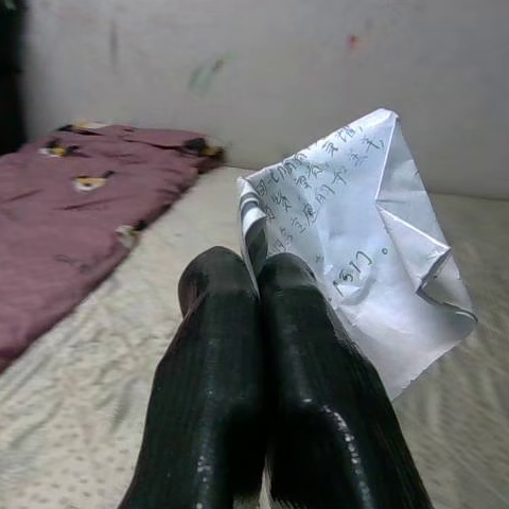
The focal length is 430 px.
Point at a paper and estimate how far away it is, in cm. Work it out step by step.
Pixel: (344, 204)
Endpoints: (302, 150), (415, 377)
Span in pixels = sqrt((415 - 302)^2 + (377 - 150)^2) = 254 px
Physical span: about 7.2 cm
Distance = focal length * physical span / span in pixels = 430 * 7.2 / 254 = 12.2 cm
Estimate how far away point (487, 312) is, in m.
0.753
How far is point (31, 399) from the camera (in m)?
0.572
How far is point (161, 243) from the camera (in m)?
0.935
